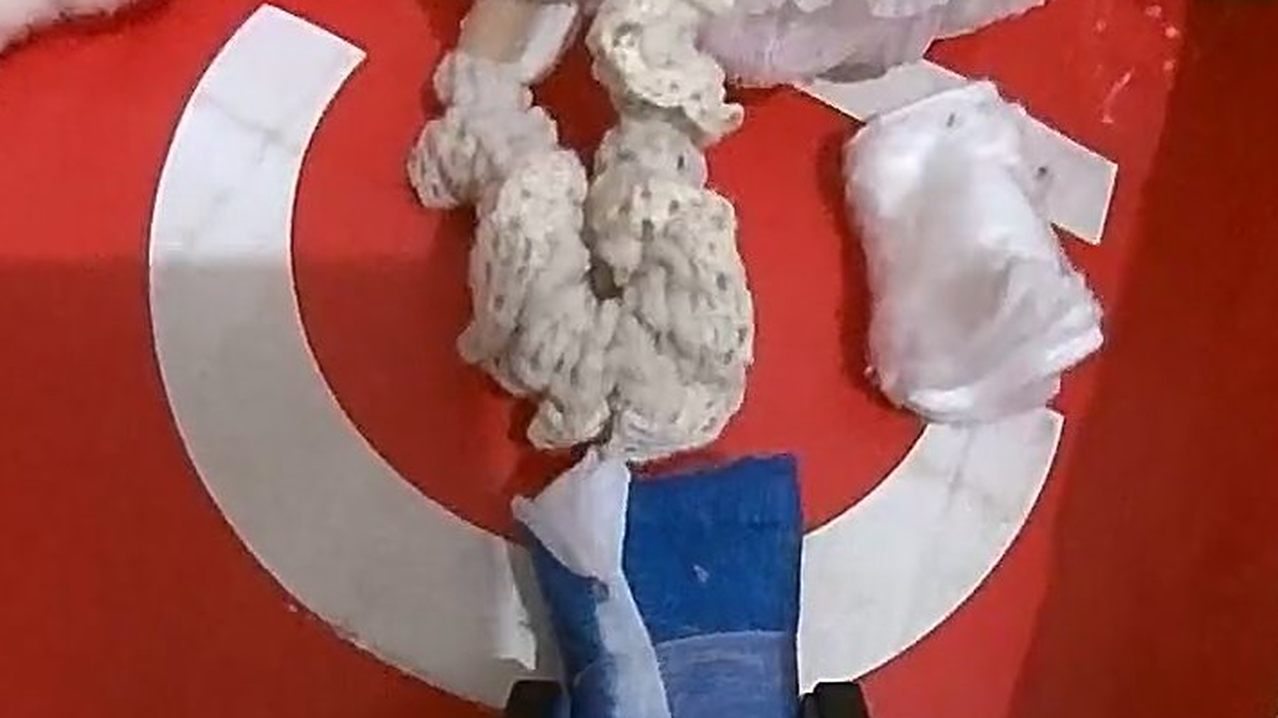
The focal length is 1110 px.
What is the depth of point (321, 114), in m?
0.150
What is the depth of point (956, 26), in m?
0.154
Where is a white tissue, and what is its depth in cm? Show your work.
Position in the image: (980, 297)
Edge pixels: (870, 294), (1051, 227)
Apparent size = √((1051 − 870)² + (294 − 227)²) = 193 px
Real size ≈ 2.7 cm
Depth = focal length × real size / apparent size = 1110 × 2.7 / 193 = 15.5 cm
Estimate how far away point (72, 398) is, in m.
0.128
